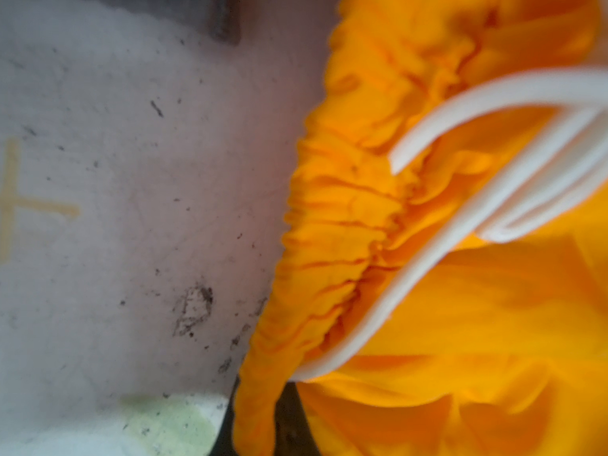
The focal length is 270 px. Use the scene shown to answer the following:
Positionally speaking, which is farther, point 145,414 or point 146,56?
point 145,414

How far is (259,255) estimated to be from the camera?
92mm

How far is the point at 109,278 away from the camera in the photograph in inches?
2.94

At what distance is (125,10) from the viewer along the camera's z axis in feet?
0.206

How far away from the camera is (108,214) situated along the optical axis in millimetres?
71

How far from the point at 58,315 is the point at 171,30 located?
8.5 cm

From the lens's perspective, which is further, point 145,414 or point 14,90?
point 145,414

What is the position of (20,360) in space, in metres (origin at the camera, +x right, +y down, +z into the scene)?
(-0.085, 0.037, 0.070)

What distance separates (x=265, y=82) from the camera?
0.263 feet

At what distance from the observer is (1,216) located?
0.061m

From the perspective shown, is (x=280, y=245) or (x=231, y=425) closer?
(x=231, y=425)

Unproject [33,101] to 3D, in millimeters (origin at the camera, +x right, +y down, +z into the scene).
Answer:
(-71, -31, 59)

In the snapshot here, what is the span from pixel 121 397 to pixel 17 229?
0.059 metres

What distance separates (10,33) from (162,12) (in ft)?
0.124

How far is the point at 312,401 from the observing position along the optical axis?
104mm

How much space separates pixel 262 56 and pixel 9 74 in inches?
2.63

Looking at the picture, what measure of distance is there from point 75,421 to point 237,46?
0.123m

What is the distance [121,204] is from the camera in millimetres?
72

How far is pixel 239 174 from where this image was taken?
0.083m

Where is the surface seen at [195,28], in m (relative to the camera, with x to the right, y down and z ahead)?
(-0.031, -0.053, 0.070)

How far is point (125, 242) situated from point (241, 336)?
0.050 meters
